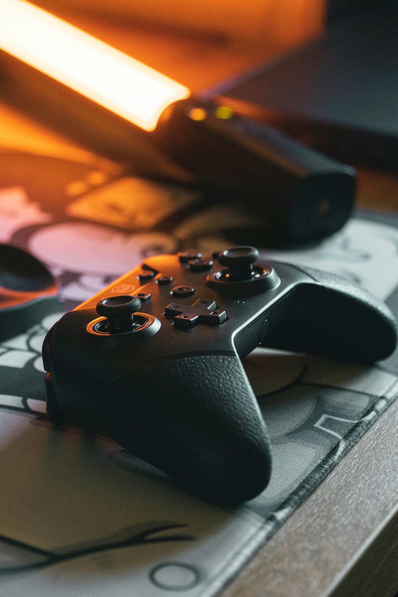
Teleop here, how wide is the controller grip at (x=193, y=423) so I can set the jaws?
5.1 centimeters
Teleop here, how wide is the analog stick rubber cap at (x=119, y=311) so I can set the jaws?
1.8 centimeters
how long is the thing, the d-pad
2.5 centimeters
